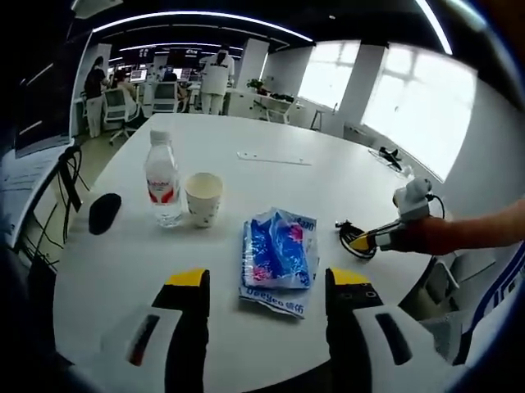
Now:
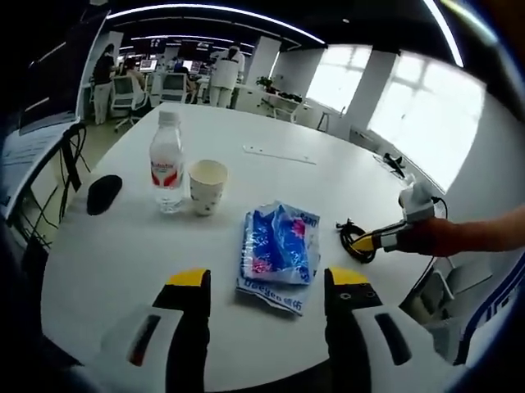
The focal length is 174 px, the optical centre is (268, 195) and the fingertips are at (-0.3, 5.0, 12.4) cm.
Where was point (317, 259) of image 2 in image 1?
[316, 262]
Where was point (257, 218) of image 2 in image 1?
[255, 226]
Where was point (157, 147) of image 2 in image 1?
[152, 165]
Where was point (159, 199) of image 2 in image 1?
[158, 215]
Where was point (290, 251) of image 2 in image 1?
[289, 257]
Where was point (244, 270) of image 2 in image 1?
[246, 279]
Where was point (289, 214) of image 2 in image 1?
[285, 220]
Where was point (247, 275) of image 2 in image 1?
[248, 283]
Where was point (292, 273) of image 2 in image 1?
[291, 279]
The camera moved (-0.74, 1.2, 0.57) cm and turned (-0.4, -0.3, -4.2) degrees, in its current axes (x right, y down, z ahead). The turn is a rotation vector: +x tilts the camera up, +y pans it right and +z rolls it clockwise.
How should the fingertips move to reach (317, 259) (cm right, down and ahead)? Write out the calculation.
In image 1: (316, 262)
Lens distortion: small
With the camera's turn undone = (316, 262) rotated by (0.4, 0.3, 4.2) degrees = (312, 264)
Shift in x = 312 - 317 = -5 px, too small to triangulate
Estimated depth ≈ 27.9 cm
Right of the camera ≈ 8.6 cm
Down from the camera ≈ 11.1 cm
Offset = (right, down, depth) - fingertips = (8.6, 11.1, 27.9) - (-0.3, 5.0, 12.4) = (8.9, 6.1, 15.5) cm
If I closed now, would that point be between the fingertips? no
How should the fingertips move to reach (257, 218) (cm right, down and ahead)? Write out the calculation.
In image 1: (255, 226)
Lens distortion: small
With the camera's turn undone = (255, 226) rotated by (0.4, 0.3, 4.2) degrees = (254, 224)
Shift in y = 224 - 218 = 6 px, too small to triangulate
Estimated depth ≈ 30.1 cm
Right of the camera = (x - centre x) * depth / focal length = (257 - 268) * 30.1 / 174 = -1.9 cm
Down from the camera = (y - centre y) * depth / focal length = (218 - 195) * 30.1 / 174 = 4.0 cm
Offset = (right, down, depth) - fingertips = (-1.9, 4.0, 30.1) - (-0.3, 5.0, 12.4) = (-1.6, -1.0, 17.7) cm
If I closed now, would that point be between the fingertips? no
